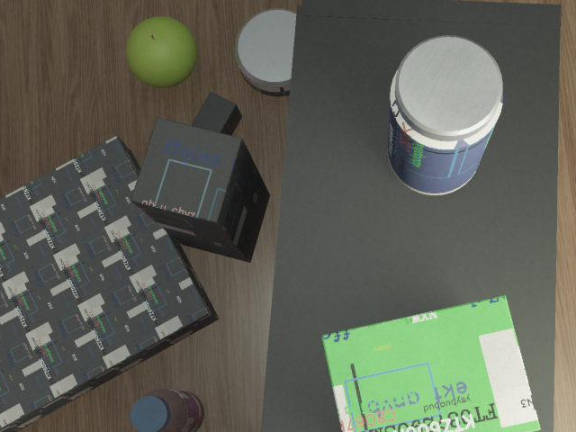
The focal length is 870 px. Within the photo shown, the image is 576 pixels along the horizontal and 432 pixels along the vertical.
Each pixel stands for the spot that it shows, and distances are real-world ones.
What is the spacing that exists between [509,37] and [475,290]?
194 mm

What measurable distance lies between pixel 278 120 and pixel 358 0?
23.6cm

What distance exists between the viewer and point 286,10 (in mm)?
876

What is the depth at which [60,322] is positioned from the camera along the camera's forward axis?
80.8cm

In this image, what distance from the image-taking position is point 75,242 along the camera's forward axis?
824mm

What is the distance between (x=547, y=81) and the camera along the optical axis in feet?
2.107

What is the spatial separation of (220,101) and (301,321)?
0.310 metres

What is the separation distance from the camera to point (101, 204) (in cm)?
82.9

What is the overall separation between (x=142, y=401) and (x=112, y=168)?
23.6 cm

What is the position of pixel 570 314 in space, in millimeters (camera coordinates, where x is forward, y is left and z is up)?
(817, -267, -93)

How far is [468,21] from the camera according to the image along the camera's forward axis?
65.8cm

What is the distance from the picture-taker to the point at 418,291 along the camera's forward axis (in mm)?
618

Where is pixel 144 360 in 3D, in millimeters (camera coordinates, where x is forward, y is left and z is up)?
(844, 138, -139)

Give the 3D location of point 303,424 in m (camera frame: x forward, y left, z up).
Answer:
(0.606, -0.011, -0.145)

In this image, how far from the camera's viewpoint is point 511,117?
0.639 meters

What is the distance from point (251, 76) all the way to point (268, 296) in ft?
0.713

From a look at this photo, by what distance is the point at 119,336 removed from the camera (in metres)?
0.800
